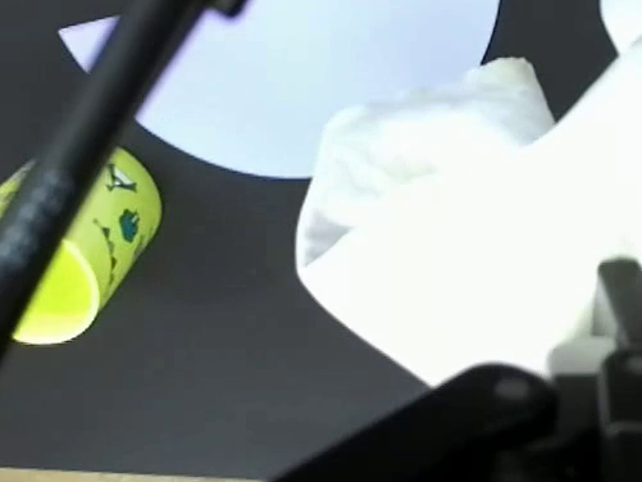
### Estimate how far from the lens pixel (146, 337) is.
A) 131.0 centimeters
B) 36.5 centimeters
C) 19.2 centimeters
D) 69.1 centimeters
D) 69.1 centimeters

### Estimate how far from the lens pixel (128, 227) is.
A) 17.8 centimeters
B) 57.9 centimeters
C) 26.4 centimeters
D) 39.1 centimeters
B) 57.9 centimeters

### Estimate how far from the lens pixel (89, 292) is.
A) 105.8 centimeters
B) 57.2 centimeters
B) 57.2 centimeters

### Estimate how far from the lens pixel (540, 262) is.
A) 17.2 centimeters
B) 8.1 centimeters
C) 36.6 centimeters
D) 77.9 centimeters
A) 17.2 centimeters

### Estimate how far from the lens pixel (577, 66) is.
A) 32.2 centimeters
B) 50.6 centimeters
B) 50.6 centimeters

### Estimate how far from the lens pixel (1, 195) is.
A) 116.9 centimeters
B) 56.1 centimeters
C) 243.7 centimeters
B) 56.1 centimeters

